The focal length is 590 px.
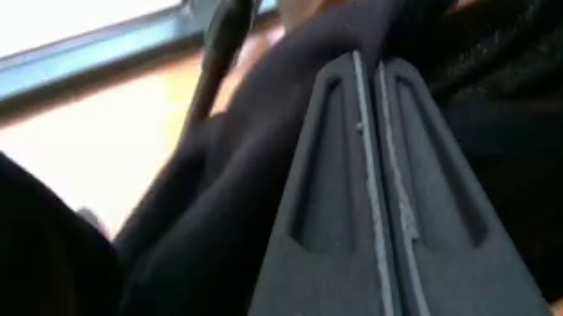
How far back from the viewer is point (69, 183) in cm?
124.1

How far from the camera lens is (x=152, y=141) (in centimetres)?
136.0

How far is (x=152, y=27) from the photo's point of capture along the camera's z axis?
4.805ft

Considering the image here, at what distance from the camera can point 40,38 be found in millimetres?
1354

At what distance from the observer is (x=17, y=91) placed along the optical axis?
1268 mm

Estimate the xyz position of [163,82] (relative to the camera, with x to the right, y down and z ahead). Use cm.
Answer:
(-28.9, -18.9, 145.3)

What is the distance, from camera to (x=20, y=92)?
1274 mm

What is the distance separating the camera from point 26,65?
1.30 meters

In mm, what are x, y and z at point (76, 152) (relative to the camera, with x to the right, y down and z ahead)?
(-436, -15, 1289)

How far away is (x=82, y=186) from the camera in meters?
1.25

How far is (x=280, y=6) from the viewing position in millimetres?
1559
